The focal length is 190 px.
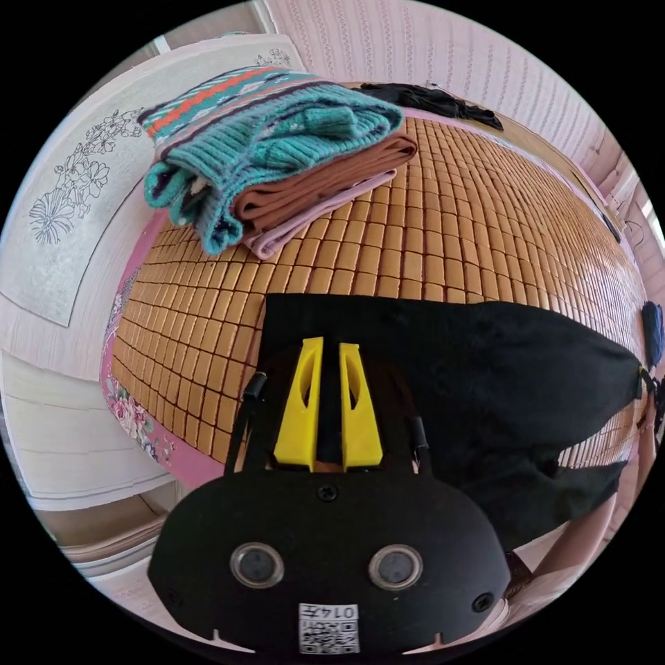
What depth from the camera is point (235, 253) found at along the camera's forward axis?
0.859ft

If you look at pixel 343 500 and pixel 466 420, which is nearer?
pixel 343 500

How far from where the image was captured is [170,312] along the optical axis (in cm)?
25.8

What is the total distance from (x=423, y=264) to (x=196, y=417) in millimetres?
363

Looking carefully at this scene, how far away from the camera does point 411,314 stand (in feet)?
0.68

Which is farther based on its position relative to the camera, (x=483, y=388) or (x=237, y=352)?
(x=237, y=352)

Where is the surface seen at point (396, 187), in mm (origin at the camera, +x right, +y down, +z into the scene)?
(104, -253, 258)

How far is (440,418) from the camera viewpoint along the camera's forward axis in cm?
17.7

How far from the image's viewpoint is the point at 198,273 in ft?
0.87

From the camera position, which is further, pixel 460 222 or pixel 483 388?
pixel 460 222

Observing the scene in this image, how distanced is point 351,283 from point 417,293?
78mm

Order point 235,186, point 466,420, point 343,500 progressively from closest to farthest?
1. point 343,500
2. point 235,186
3. point 466,420

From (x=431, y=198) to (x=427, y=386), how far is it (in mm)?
289

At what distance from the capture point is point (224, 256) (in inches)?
10.34

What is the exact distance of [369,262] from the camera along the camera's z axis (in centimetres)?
22.9

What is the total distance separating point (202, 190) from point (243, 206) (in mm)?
57

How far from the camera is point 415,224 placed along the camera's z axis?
236 millimetres

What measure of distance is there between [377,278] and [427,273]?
2.50 inches

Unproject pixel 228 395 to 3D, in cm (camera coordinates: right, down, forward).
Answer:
(-13.2, 7.1, 21.6)

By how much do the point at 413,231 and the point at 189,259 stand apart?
37.5 cm

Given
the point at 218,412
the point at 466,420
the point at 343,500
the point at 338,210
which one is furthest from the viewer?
the point at 338,210

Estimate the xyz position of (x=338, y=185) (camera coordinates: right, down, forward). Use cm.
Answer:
(0.6, -20.9, 21.7)

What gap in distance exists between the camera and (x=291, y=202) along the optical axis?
0.20 m
